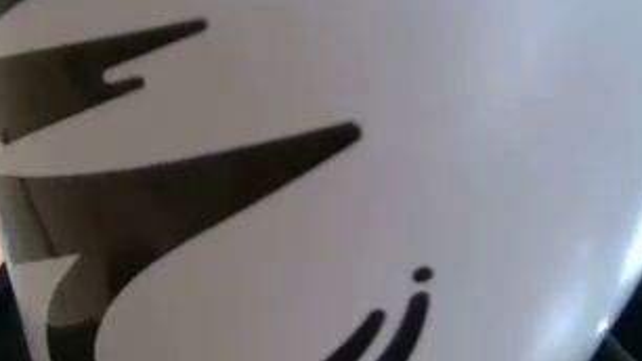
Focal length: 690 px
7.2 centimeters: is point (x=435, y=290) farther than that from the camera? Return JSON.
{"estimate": false}

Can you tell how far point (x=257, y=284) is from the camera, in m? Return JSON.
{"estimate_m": 0.055}

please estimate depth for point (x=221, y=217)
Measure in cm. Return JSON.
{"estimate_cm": 5.4}

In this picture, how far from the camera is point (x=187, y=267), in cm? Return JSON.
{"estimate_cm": 5.5}

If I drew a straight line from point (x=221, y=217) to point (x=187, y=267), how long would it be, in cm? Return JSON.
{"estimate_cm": 0.5}

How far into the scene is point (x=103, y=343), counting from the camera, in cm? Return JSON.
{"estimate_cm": 6.0}

